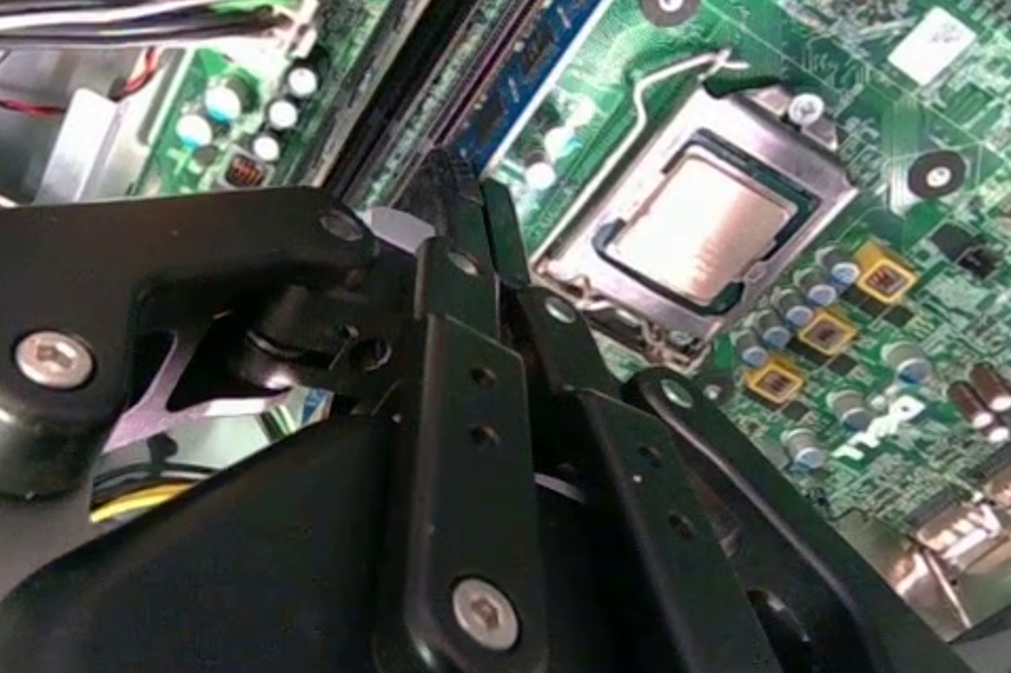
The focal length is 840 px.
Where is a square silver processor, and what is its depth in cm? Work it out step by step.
Location: (731, 218)
Edges: (656, 283), (748, 178)
Size in the image = sqrt((748 - 656)^2 + (283 - 178)^2) = 140 px
Physical size ≈ 3.2 cm
Depth = focal length * physical size / size in the image = 840 * 3.2 / 140 = 19.2 cm
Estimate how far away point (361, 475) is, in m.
0.084
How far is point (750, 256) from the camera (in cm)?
19.3
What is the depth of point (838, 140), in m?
0.181
